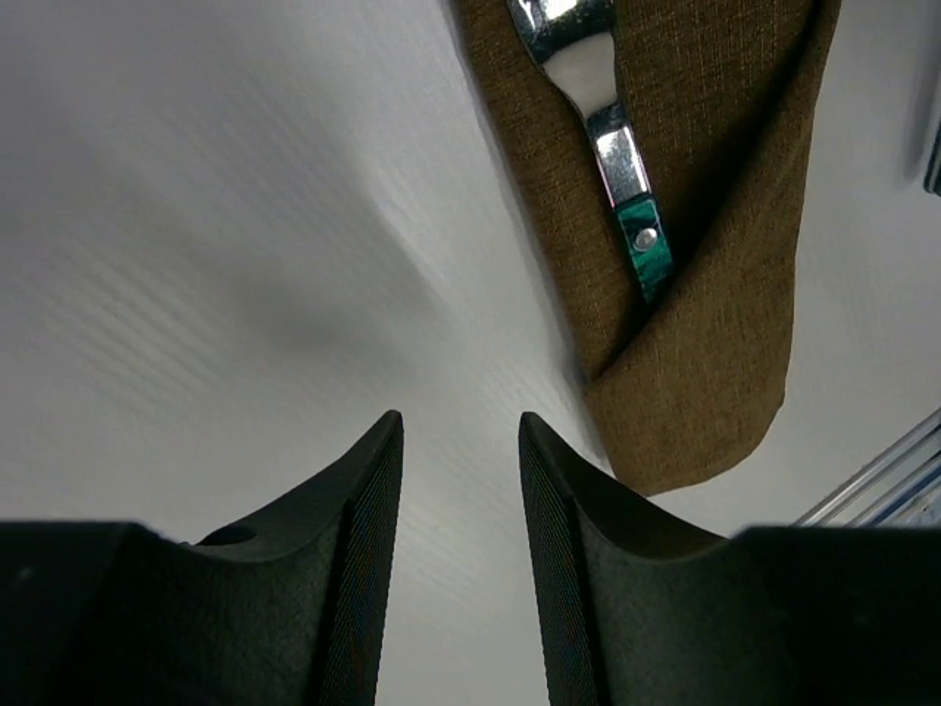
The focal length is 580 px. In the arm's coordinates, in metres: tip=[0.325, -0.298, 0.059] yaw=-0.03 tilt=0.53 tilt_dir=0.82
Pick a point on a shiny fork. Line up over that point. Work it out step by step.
Shiny fork: at (566, 37)
Spot straight below the gripper: (414, 358)
Offset right in the picture ≈ 0.038 m
Offset up in the picture ≈ 0.089 m
Picture right, in the arm's axes = (cos(yaw), sin(yaw)) = (cos(-0.03), sin(-0.03)) = (1.000, -0.030)
Picture up, in the arm's axes = (-sin(yaw), cos(yaw)) = (0.030, 1.000)
Move = offset right × picture right + offset up × picture up = 0.038 × (1.000, -0.030) + 0.089 × (0.030, 1.000) = (0.041, 0.088) m
Target = tip + move = (0.325, -0.298) + (0.041, 0.088) = (0.366, -0.210) m
Length of the move = √(0.041² + 0.088²) = 0.097 m
Lined up already (within 0.02 m)? 0.097 ≥ 0.02, so no
